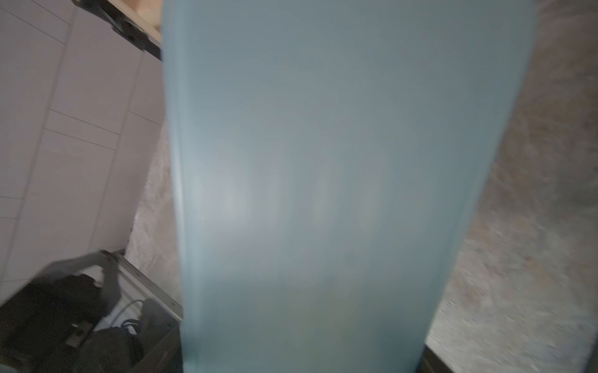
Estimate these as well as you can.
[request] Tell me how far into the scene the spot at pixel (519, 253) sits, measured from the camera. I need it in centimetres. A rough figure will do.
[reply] 21 cm
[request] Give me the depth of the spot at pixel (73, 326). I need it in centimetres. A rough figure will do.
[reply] 21 cm
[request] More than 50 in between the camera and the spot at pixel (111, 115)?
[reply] no
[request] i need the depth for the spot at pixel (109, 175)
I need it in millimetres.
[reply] 520 mm
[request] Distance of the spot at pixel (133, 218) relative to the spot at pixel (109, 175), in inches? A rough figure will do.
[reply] 5 in
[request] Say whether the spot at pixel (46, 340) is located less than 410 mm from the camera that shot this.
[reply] yes
